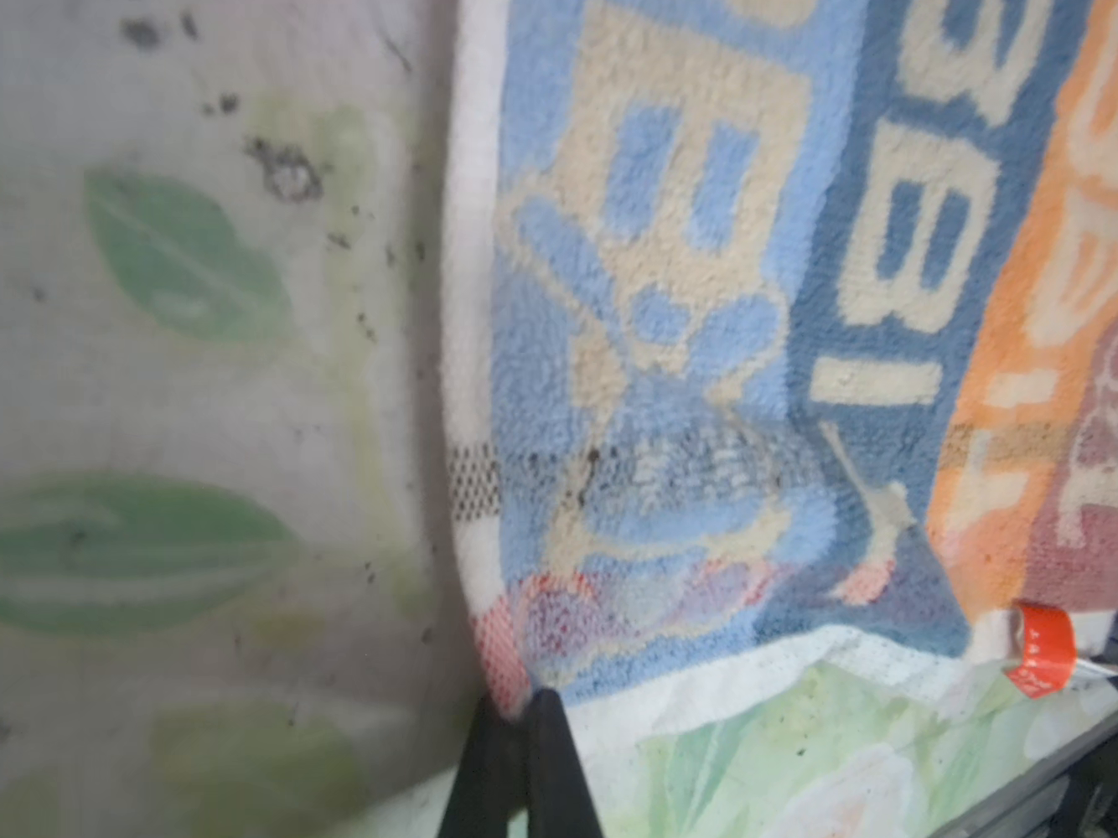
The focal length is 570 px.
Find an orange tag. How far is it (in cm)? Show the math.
Position in the image: (1045, 669)
Edges: (1037, 697), (1051, 607)
Span in the image = sqrt((1051 - 1037)^2 + (697 - 607)^2) = 91 px
Real span: about 2.8 cm
Depth = focal length * real span / span in the image = 570 * 2.8 / 91 = 17.5 cm
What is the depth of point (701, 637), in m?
0.113
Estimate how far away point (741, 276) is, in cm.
9.0
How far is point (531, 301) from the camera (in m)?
0.077
